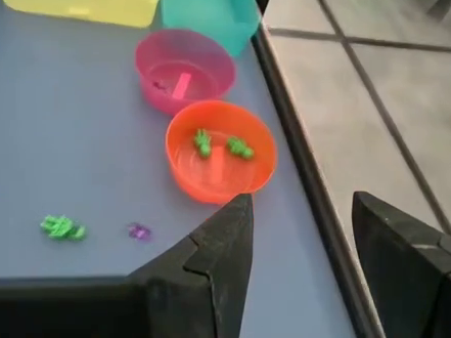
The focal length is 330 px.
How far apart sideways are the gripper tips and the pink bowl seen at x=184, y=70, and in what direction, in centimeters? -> 12.5 centimeters left.
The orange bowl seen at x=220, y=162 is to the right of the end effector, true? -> No.
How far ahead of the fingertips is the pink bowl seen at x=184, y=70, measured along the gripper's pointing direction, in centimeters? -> 35.5 centimeters.
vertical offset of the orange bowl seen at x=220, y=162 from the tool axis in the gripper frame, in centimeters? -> 8.8 centimeters down.
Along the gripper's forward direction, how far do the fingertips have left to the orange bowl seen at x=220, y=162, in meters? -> 0.262 meters.
